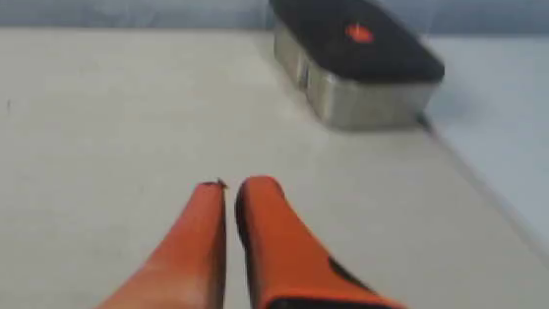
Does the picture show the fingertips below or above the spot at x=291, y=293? In the picture, the fingertips are above the spot at x=291, y=293.
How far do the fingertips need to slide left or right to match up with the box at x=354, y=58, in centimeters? Should be 12.8 cm to the right.
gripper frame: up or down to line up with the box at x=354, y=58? It's down in the gripper's frame.
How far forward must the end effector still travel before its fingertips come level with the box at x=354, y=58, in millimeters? Close to 376 mm.
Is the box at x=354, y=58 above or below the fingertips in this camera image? In the camera image, the box at x=354, y=58 is above the fingertips.
